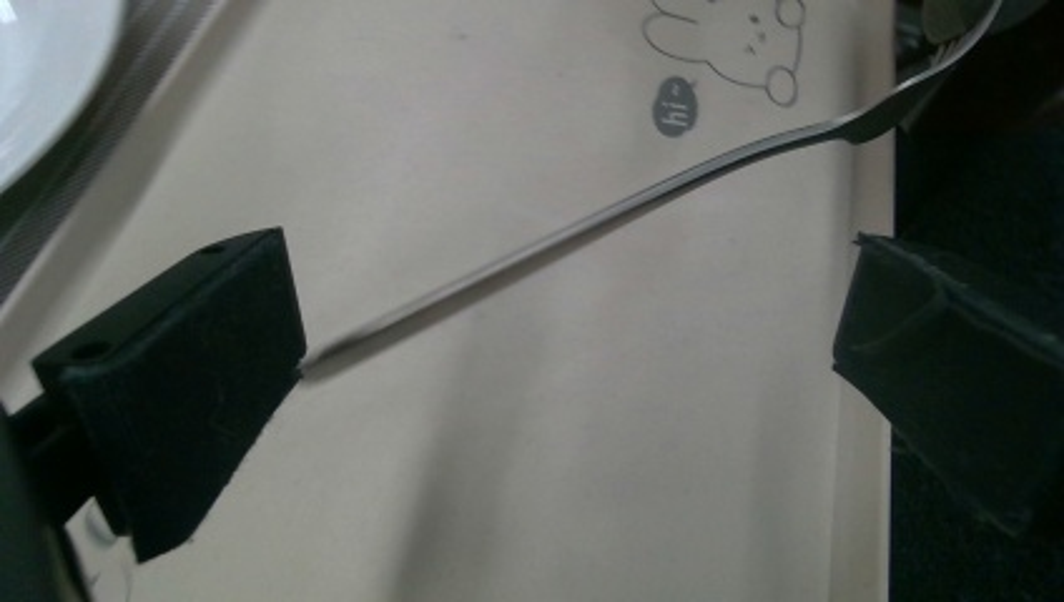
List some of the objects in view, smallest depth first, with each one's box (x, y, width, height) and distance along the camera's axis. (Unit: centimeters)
1. beige tray: [0, 0, 891, 602]; 17.6 cm
2. silver metal fork: [301, 0, 703, 381]; 18.0 cm

